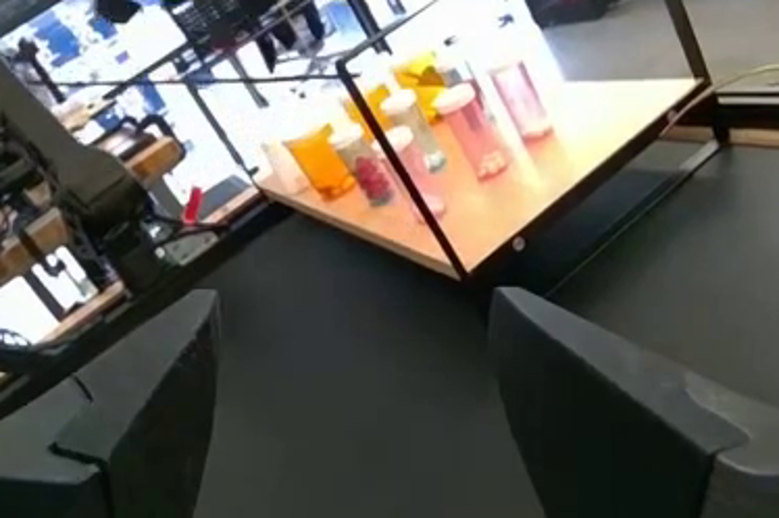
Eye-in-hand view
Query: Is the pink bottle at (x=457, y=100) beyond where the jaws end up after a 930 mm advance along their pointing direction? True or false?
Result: false
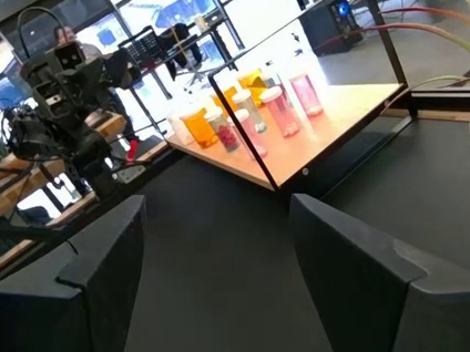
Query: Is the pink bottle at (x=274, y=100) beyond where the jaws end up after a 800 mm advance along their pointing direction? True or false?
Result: false
